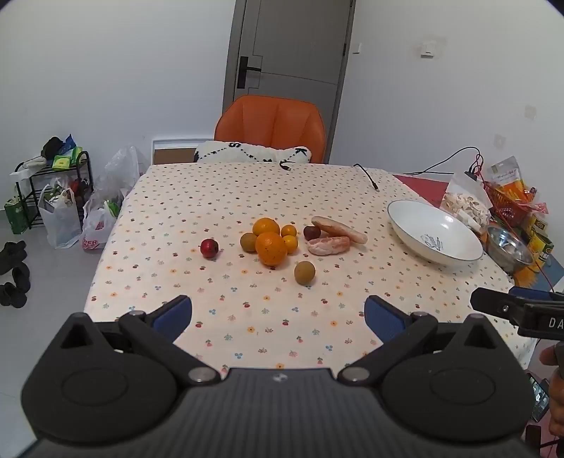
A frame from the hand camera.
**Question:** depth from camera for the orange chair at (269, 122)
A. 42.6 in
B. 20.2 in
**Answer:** A. 42.6 in

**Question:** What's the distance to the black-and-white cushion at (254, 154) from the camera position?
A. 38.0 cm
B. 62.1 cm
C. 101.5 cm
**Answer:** C. 101.5 cm

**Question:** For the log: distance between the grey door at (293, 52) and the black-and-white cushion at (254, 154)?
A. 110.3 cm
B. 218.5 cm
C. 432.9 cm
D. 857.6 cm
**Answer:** A. 110.3 cm

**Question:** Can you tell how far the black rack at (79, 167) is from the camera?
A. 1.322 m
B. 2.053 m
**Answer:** A. 1.322 m

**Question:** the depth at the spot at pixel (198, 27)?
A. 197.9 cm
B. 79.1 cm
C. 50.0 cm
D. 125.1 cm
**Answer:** D. 125.1 cm

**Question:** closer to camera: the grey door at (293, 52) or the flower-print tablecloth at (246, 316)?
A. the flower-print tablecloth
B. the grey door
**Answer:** A. the flower-print tablecloth

